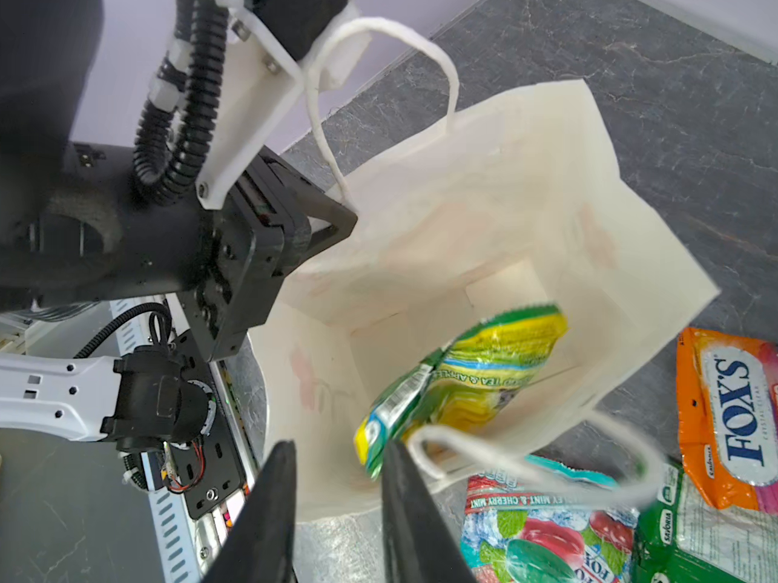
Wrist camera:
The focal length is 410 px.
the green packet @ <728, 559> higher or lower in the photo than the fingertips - lower
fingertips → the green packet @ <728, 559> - 37cm
